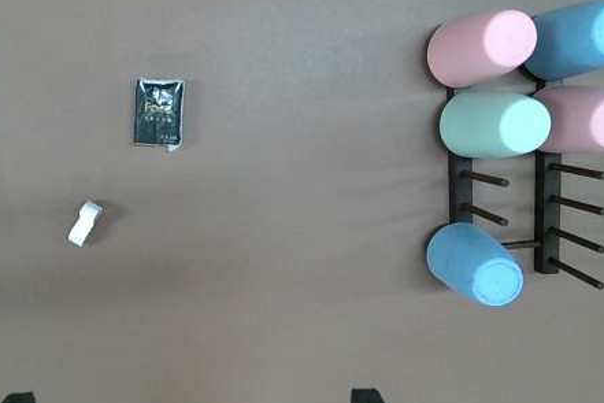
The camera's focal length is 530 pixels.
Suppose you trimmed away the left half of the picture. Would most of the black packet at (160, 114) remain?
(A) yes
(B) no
B
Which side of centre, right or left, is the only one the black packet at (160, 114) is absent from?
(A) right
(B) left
A
